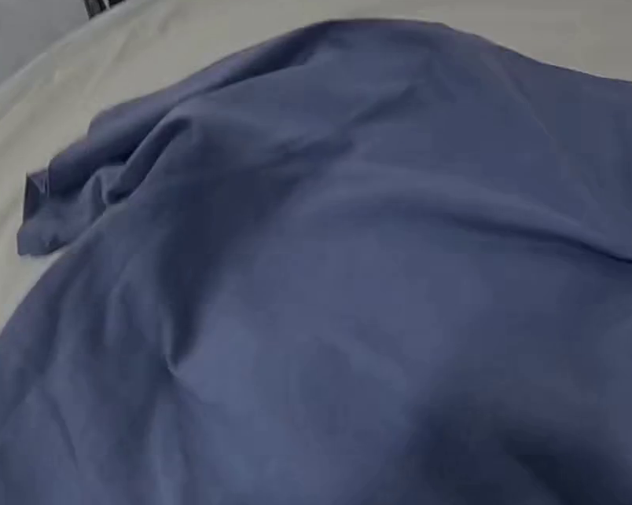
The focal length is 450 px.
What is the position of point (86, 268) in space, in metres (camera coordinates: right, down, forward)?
(-0.091, 0.002, 0.167)

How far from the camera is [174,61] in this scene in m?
0.297

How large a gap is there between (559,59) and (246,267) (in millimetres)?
198

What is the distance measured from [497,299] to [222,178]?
14.1cm

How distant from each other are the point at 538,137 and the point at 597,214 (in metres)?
0.054

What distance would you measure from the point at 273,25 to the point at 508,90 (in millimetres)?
184

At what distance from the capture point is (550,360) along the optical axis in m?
0.128

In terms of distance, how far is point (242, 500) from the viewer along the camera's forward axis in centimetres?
13.2

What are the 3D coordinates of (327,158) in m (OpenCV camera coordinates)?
(0.004, -0.044, 0.211)

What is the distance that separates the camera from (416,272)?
6.39 inches

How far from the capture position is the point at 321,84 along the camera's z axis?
0.776ft

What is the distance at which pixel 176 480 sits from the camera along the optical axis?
0.143 m

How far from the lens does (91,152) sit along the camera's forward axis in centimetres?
22.4

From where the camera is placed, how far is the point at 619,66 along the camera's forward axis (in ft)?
0.681

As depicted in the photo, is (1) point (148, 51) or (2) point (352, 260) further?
(1) point (148, 51)

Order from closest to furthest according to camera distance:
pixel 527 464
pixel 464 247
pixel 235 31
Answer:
1. pixel 527 464
2. pixel 464 247
3. pixel 235 31

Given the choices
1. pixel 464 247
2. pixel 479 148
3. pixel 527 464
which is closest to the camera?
pixel 527 464

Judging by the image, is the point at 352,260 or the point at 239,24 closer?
the point at 352,260

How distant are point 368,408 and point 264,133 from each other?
5.81 inches

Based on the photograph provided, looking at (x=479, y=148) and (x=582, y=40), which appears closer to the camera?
(x=479, y=148)

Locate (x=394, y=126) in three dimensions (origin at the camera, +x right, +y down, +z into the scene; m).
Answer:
(0.034, -0.062, 0.211)

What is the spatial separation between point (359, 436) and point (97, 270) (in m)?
0.116

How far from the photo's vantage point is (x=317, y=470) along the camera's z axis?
0.128 metres
